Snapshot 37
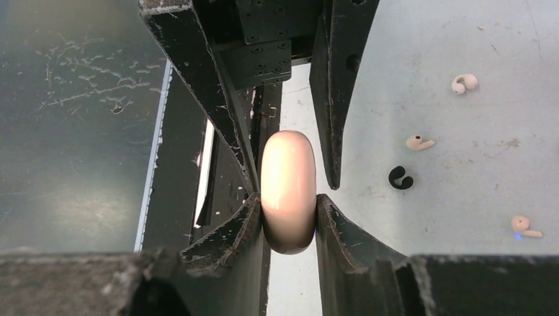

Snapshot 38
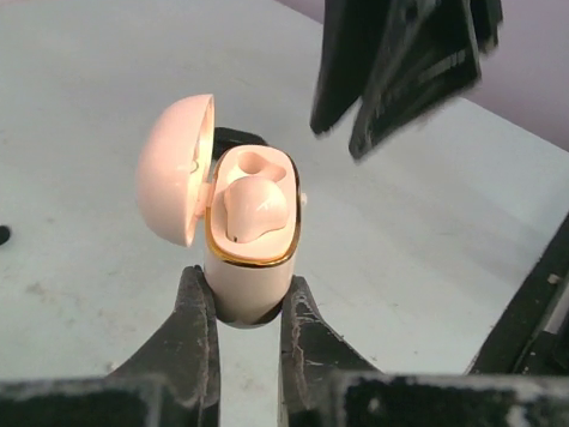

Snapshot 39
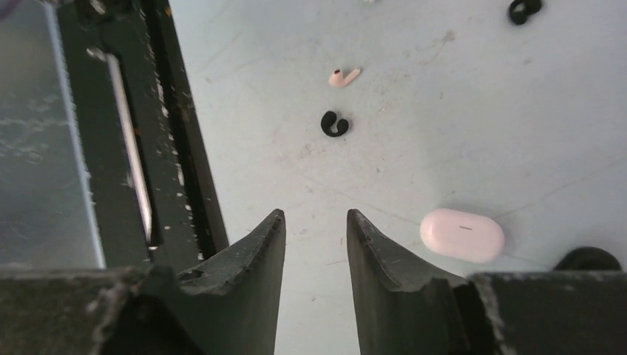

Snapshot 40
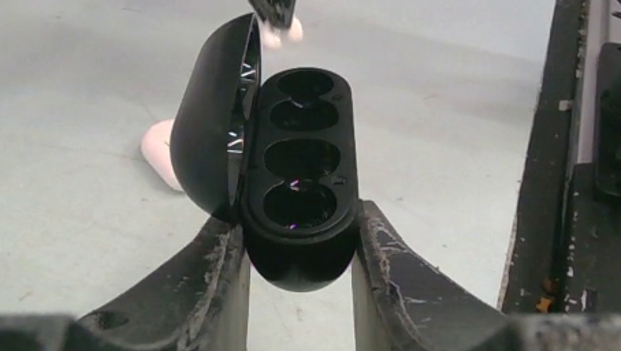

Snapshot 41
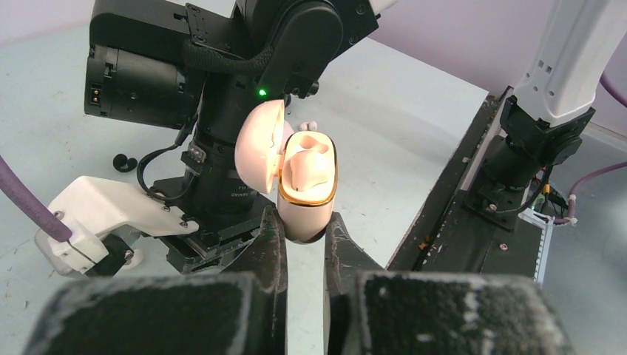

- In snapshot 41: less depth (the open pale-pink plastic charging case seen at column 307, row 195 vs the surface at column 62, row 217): open pale-pink plastic charging case seen at column 307, row 195
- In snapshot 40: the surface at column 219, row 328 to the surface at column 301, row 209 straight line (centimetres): 4.6
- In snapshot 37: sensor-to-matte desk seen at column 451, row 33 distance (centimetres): 38.2
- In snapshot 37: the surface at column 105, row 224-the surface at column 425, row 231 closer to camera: surface at column 425, row 231
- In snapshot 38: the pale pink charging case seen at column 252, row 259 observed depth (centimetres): 11.2
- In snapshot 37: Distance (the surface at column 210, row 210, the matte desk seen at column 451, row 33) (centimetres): 36.9
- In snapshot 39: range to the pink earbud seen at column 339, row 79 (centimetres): 30.4
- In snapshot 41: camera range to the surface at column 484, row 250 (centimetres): 39.3
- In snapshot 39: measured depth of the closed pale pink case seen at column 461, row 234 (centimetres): 26.0
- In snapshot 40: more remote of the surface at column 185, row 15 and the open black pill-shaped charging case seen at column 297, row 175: surface at column 185, row 15
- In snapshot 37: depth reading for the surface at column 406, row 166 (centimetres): 34.5
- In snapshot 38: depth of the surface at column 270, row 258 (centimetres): 11.3
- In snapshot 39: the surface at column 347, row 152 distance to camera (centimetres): 30.9
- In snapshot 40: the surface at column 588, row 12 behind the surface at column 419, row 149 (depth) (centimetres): 15.6
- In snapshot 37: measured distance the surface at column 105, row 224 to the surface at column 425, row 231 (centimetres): 37.1
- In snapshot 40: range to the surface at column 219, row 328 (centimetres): 8.2
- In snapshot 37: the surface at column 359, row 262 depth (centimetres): 7.0
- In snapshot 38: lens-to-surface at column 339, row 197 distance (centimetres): 51.3
